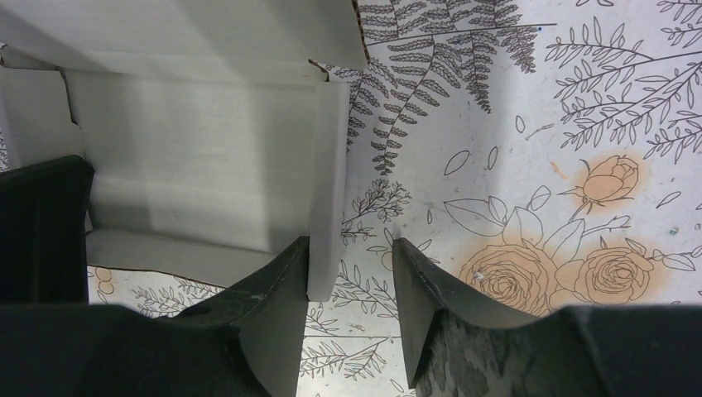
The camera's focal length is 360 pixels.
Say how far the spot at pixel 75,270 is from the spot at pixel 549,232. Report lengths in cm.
19.0
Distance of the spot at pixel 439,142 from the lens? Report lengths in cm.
13.8
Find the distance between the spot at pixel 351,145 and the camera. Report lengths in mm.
144
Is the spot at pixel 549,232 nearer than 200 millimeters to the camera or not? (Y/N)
Y
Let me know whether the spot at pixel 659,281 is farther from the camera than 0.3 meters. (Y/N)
N
